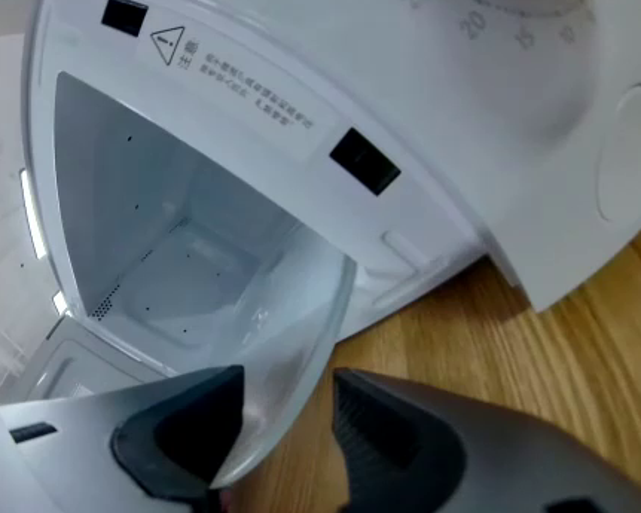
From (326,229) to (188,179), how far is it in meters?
0.33

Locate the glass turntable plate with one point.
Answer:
(289,362)

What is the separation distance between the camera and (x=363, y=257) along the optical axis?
0.09 meters

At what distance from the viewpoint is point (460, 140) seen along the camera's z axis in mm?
61

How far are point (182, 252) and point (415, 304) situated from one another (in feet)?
1.18

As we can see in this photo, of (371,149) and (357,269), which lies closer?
(371,149)

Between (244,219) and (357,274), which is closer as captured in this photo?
(357,274)

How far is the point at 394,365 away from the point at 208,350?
263mm

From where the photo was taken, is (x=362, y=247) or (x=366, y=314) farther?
(x=366, y=314)

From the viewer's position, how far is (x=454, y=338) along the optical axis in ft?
0.32

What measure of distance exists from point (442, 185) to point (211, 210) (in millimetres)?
372

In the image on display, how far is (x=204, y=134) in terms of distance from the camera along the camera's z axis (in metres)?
0.06

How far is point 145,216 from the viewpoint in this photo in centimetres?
24.9

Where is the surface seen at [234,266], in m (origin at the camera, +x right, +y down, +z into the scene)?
(-0.158, 0.019, 0.392)

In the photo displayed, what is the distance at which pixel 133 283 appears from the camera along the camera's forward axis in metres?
0.25

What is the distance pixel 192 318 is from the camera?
0.955ft

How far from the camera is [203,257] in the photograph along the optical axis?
1.190 feet

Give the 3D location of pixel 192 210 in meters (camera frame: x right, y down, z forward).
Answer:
(-0.227, -0.085, 0.357)
